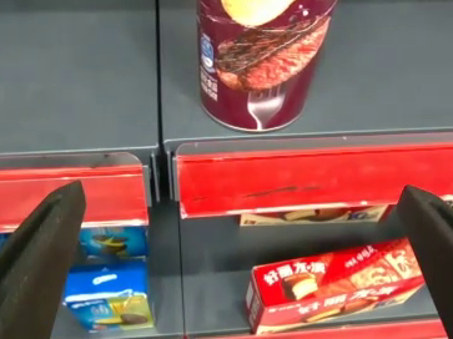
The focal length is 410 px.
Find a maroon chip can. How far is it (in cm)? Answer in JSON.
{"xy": [262, 21], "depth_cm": 19.7}
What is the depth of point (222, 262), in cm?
67.6
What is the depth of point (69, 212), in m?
0.109
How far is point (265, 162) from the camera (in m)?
0.262
